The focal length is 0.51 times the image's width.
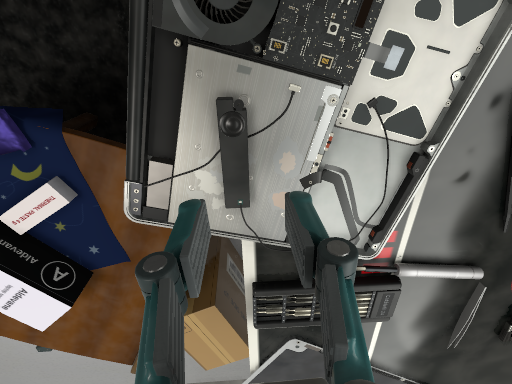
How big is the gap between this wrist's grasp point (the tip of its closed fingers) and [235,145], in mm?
70

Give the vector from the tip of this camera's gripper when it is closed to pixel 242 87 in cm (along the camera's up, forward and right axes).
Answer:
(8.7, 3.9, -0.4)

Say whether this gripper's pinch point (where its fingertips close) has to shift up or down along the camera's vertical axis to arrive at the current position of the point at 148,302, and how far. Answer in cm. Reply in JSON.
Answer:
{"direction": "down", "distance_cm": 2.0}

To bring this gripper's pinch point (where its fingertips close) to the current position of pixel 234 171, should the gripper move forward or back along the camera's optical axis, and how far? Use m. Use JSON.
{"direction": "forward", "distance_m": 0.058}

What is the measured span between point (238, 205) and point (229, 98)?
80 mm

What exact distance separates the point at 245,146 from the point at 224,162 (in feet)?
0.06

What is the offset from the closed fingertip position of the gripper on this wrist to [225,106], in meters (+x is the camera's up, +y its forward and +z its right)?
(0.073, 0.034, -0.015)

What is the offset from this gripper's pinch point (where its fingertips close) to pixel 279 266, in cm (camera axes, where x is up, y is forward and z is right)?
(-5.9, 14.5, 2.9)

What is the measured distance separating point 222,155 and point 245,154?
16mm

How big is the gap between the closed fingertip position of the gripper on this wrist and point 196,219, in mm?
26

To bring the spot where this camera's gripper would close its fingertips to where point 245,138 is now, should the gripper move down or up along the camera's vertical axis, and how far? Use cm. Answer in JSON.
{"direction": "up", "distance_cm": 5.5}

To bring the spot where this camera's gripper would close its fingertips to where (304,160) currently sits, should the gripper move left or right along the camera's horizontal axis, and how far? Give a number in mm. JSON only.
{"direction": "right", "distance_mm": 41}

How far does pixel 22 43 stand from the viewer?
2.626 feet

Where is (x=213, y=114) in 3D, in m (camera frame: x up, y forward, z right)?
(0.053, 0.181, -0.029)

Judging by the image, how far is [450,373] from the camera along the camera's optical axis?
0.40 metres

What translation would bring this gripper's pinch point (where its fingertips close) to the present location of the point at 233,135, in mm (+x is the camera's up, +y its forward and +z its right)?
(57, 43, -11)

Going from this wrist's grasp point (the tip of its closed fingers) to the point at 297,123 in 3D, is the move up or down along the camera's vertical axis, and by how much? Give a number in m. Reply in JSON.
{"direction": "up", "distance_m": 0.067}

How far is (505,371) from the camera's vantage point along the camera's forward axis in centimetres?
41.0

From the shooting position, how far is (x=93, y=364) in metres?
1.60

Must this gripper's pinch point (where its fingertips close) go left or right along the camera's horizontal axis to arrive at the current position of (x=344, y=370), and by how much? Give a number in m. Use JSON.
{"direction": "right", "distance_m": 0.028}
